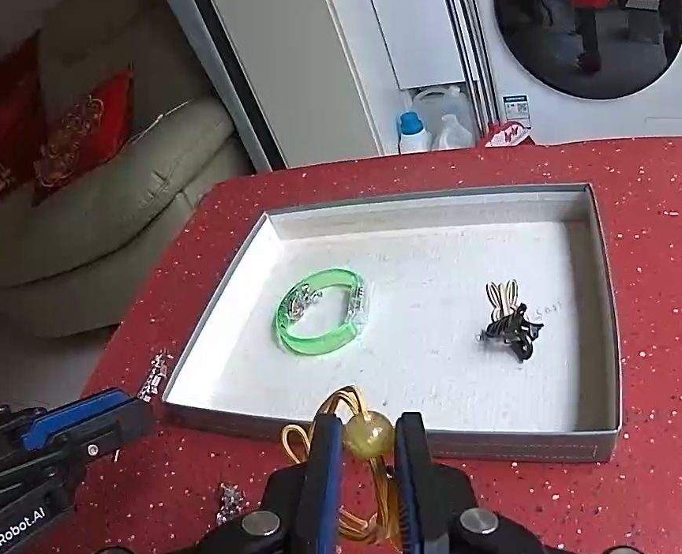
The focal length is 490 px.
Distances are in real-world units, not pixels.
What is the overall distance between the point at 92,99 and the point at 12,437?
1.46 meters

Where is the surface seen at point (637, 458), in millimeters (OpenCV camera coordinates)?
(162, 98, 217)

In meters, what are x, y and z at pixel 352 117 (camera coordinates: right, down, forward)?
(0.024, -0.372, 1.089)

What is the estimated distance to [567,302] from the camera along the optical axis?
0.30 meters

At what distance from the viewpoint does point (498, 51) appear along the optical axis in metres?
1.11

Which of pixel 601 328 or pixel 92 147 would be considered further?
pixel 92 147

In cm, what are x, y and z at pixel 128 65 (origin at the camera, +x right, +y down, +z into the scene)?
(-69.2, -69.3, 136.5)

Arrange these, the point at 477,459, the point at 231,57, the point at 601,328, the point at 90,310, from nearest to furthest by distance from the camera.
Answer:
the point at 477,459 < the point at 601,328 < the point at 231,57 < the point at 90,310

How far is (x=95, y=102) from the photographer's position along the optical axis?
1313mm

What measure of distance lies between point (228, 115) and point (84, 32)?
0.81 meters

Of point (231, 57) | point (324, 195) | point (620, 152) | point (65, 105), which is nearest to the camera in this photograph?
point (620, 152)

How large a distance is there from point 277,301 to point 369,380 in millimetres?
128

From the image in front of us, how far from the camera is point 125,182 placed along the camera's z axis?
0.99 metres

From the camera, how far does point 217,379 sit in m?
0.37

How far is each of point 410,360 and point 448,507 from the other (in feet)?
0.79

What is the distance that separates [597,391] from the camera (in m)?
0.25

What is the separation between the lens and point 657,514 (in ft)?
0.62

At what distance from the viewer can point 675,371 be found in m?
0.24

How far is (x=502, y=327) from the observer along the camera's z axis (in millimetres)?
295

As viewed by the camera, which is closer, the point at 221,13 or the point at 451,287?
the point at 451,287

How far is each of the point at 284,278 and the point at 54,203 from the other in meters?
1.06

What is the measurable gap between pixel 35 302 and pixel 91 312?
20.2 cm
